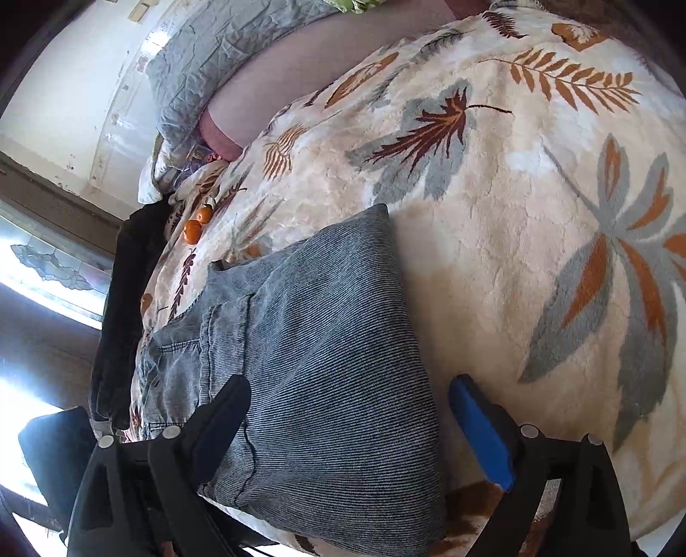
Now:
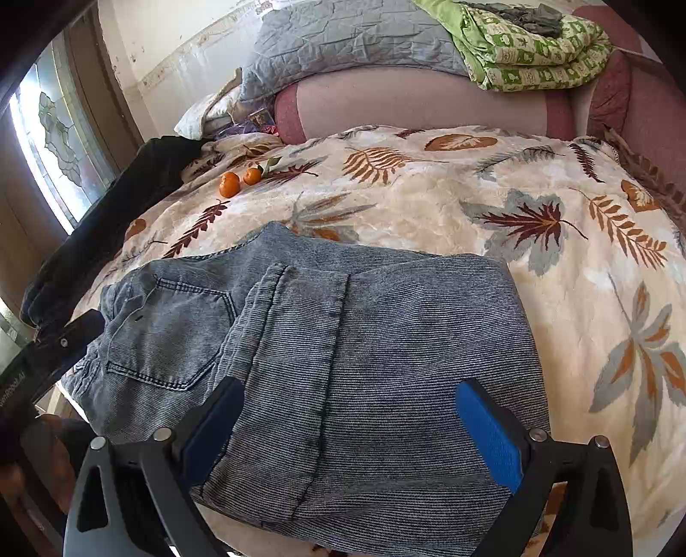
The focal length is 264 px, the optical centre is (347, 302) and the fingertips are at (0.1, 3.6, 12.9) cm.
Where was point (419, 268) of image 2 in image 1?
[285, 269]
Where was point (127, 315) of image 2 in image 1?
[149, 385]
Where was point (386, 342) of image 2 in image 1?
[269, 354]
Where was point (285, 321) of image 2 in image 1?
[217, 356]
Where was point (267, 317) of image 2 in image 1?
[209, 357]
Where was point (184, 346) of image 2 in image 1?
[186, 392]
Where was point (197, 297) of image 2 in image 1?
[183, 352]
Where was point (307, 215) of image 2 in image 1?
[240, 237]
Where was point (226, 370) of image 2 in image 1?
[201, 404]
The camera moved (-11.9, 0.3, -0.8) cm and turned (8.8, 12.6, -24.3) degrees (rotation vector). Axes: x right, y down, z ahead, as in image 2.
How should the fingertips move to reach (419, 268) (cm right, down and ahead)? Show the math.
In image 1: (285, 269)
Lens distortion: small
Corrected for the turn = (285, 269) rotated by (-8.8, -12.6, 24.3) degrees = (235, 271)
Disparity in x = 235 - 419 = -184 px
Pixels from centre = 235 - 347 = -112 px
Depth = (focal length * move right - pixels from centre * move ahead) / disparity = (264 * (-11.9) - (-112) * (-0.8)) / (-184) = (-3141.6 - 89.6) / (-184) = -3231.2 / (-184) = 17.6 cm
Right of the camera ~ 5.0 cm
Down from the camera ~ -2.3 cm
From the fingertips = (right, down, depth) - fingertips = (5.0, -2.3, 17.6) - (0.1, 3.6, 12.9) = (4.9, -5.9, 4.7) cm
Between the fingers? no
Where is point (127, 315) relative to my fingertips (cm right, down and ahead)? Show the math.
In image 1: (149, 385)
Lens distortion: too large to triangulate
Depth ~ 18.8 cm
Right of the camera ~ -21.2 cm
Down from the camera ~ 1.3 cm
From the fingertips = (right, down, depth) - fingertips = (-21.2, 1.3, 18.8) - (0.1, 3.6, 12.9) = (-21.3, -2.3, 5.9) cm
Between the fingers? no
